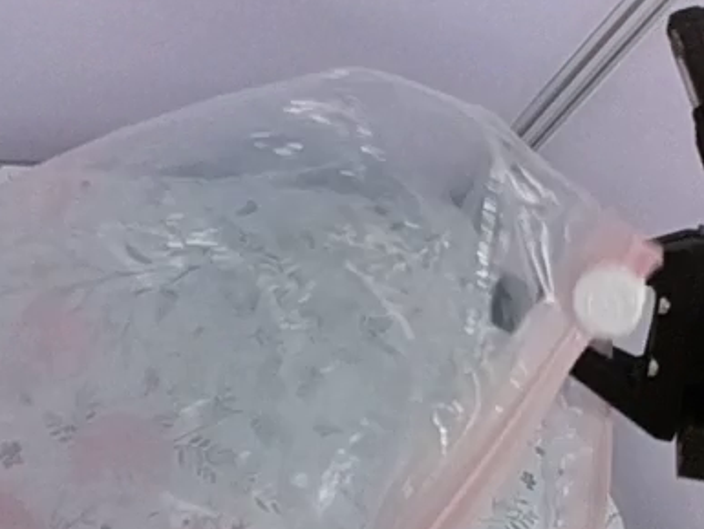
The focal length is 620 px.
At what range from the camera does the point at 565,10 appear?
55.4 cm

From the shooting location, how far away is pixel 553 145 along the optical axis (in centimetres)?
67.0

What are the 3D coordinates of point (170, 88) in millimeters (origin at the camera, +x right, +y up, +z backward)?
(-143, 139, -468)

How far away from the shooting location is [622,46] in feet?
1.928

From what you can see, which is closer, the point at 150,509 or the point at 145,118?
the point at 150,509

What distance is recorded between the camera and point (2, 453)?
300 millimetres

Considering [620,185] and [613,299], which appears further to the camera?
[620,185]

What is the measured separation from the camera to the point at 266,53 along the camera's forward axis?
476 mm

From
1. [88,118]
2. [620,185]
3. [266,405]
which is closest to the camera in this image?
[266,405]

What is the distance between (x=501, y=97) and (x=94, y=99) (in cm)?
40.5

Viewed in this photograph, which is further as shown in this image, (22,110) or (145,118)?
(145,118)

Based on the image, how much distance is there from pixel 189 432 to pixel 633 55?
55.6cm

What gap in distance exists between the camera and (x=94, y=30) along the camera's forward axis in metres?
0.396

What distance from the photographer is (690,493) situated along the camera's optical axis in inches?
20.41

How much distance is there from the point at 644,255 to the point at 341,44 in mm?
373

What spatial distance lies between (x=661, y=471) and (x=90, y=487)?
1.707 ft

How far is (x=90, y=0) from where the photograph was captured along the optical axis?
37.6cm

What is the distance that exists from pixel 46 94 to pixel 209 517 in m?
0.321

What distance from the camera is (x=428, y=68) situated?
55.8 cm

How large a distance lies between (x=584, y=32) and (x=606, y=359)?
0.499 metres

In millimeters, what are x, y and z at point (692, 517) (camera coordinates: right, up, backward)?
(334, -245, -514)

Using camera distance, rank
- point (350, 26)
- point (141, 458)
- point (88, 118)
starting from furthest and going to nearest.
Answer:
1. point (350, 26)
2. point (88, 118)
3. point (141, 458)

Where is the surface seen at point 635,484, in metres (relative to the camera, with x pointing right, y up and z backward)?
(0.292, -0.223, -0.568)
